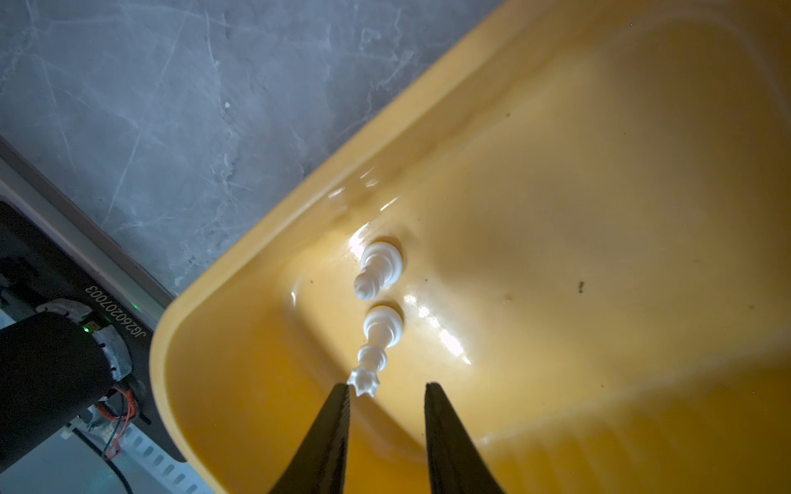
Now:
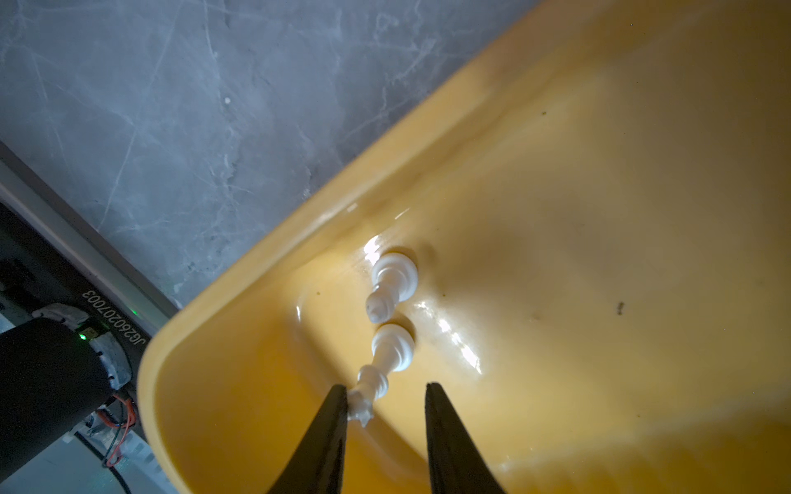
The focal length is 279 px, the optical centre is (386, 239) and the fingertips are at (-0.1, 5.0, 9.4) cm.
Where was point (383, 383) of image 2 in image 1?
[383, 358]
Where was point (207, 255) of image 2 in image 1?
[207, 249]
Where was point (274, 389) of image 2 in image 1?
[272, 371]
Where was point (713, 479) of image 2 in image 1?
[665, 438]
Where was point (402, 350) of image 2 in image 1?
[393, 328]
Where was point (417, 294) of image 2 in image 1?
[401, 279]
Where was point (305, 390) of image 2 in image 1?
[301, 374]
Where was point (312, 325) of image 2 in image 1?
[306, 312]
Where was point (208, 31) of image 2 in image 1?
[209, 42]
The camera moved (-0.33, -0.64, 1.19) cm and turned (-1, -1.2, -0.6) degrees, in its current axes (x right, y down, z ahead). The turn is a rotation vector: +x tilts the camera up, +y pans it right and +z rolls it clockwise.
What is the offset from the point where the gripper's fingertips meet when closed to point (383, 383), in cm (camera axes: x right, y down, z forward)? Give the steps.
In image 1: (383, 358)
Lens distortion: small
Without the rotation = (383, 358) rotated by (1, 1.2, 0.6) degrees = (388, 352)
Shift in y = 352 - 383 = -31 px
Pixels from centre = 352 - 239 = 113 px
Depth = (focal length * move down - pixels from centre * move ahead) / shift = (279 * (-0.64) - 113 * 1.19) / (-31) = (-178.56 - 134.47) / (-31) = -313.03 / (-31) = 10.1 cm
Right of the camera ≈ -0.1 cm
Down from the camera ≈ 4.9 cm
From the fingertips = (right, down, depth) - fingertips = (-0.1, 4.9, 10.1) - (-0.1, 5.0, 9.4) = (0.0, -0.1, 0.7) cm
Between the fingers? maybe
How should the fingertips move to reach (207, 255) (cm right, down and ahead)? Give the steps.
In image 1: (207, 249)
Lens distortion: small
Without the rotation = (207, 249) rotated by (1, 1.2, 0.6) degrees = (215, 242)
Shift in y = 242 - 255 = -13 px
Pixels from centre = 242 - 239 = 3 px
Depth = (focal length * move down - pixels from centre * move ahead) / shift = (279 * (-0.64) - 3 * 1.19) / (-13) = (-178.56 - 3.57) / (-13) = -182.13 / (-13) = 14.0 cm
Right of the camera = (x - centre x) * depth / focal length = (207 - 386) * 14.0 / 279 = -9.0 cm
Down from the camera = (y - centre y) * depth / focal length = (255 - 239) * 14.0 / 279 = 0.8 cm
From the fingertips = (right, down, depth) - fingertips = (-9.0, 0.8, 14.0) - (-0.1, 5.0, 9.4) = (-8.9, -4.2, 4.6) cm
Between the fingers? no
